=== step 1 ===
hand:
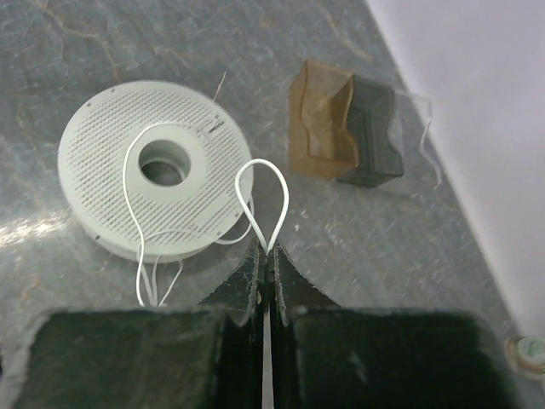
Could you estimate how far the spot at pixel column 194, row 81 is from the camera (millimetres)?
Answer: 476 millimeters
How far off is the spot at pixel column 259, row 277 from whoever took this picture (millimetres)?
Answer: 100 millimeters
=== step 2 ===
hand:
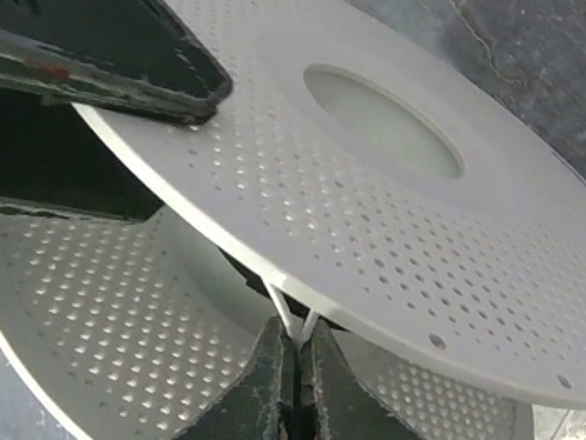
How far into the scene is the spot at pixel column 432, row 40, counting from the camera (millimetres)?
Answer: 290 millimeters
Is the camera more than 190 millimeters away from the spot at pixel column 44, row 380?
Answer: no
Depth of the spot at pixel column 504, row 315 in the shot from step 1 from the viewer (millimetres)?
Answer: 590 millimeters
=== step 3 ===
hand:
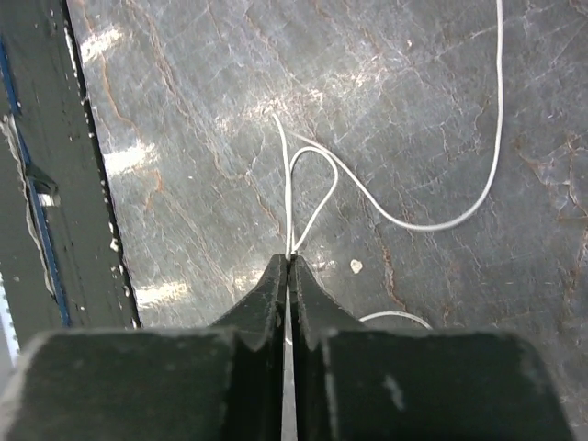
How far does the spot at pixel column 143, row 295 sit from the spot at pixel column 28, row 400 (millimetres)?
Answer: 222 millimeters
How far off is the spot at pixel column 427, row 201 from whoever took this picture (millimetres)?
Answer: 176 millimeters
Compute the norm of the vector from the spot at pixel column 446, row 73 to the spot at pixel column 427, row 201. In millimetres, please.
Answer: 61 millimeters
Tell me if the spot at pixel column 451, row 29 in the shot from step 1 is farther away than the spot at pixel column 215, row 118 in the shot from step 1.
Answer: yes
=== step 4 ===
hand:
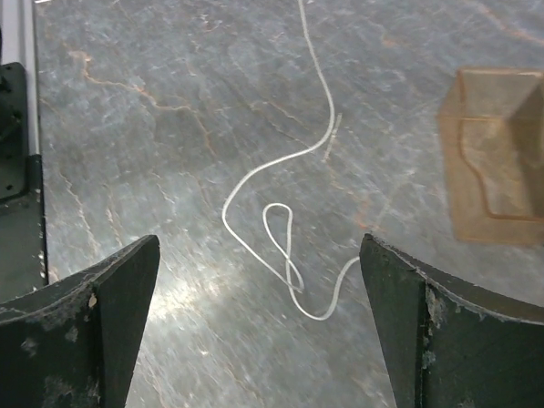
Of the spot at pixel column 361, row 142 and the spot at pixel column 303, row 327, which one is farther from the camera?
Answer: the spot at pixel column 361, row 142
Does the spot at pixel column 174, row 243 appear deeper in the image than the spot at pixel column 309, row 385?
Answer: yes
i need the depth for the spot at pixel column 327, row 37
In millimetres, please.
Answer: 461 millimeters
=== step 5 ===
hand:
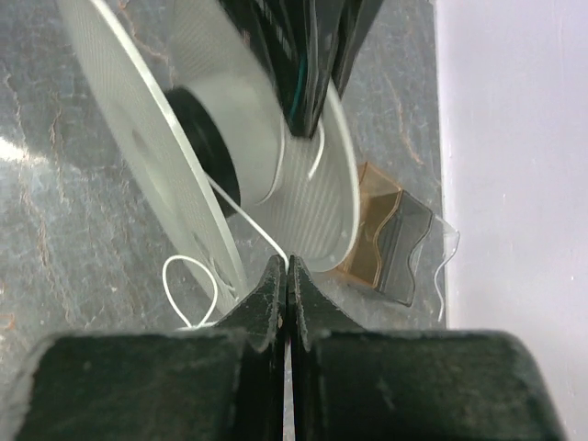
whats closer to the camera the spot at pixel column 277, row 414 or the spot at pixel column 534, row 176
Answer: the spot at pixel column 277, row 414
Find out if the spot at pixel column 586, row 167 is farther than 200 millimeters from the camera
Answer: yes
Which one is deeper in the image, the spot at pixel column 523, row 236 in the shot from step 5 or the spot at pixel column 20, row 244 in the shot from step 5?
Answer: the spot at pixel column 523, row 236 in the shot from step 5
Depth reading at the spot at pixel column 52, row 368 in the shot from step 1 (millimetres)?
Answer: 30 millimeters
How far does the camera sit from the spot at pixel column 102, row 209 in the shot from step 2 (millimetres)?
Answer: 141 millimeters
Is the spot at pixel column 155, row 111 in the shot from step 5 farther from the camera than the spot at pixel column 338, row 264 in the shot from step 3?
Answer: no
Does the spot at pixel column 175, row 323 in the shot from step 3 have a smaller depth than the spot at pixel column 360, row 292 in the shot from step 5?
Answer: yes
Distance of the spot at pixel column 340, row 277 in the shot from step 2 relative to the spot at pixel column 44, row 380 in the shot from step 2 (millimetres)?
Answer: 76 millimeters
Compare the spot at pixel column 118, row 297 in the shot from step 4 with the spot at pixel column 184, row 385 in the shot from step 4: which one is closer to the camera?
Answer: the spot at pixel column 118, row 297 in the shot from step 4
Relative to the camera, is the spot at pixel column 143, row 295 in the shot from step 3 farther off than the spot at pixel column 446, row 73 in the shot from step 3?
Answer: yes
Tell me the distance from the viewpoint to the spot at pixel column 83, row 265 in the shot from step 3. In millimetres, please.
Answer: 248 millimeters
